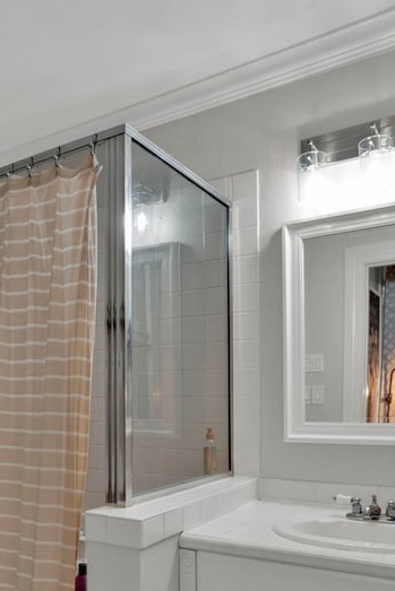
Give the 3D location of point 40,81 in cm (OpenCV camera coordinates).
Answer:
(-66, -87, 253)

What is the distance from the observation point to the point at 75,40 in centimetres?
227

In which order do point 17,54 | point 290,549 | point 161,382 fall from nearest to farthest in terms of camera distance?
point 290,549
point 161,382
point 17,54

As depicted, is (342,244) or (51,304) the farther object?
(342,244)

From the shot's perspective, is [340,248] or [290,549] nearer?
[290,549]

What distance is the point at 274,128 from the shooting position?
2.50 metres

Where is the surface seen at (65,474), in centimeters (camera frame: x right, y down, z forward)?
(-38, 52, 164)

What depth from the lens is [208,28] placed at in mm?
2248

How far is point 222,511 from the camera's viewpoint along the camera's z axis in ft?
6.57

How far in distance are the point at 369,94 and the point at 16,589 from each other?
210 cm

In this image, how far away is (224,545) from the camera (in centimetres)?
167

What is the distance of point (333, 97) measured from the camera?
240 cm

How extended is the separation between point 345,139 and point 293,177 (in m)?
0.22

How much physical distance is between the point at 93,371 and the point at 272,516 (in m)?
0.84

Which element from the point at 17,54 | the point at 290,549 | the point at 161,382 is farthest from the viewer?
the point at 17,54

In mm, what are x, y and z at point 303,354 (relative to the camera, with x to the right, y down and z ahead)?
(400, 231, 2283)

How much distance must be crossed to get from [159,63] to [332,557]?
6.25 ft

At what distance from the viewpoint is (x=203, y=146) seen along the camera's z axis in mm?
2658

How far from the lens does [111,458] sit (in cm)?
169

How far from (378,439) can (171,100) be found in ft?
5.38

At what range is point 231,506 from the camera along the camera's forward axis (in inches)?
81.7

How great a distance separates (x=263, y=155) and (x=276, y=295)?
572 mm

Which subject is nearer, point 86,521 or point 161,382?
point 86,521
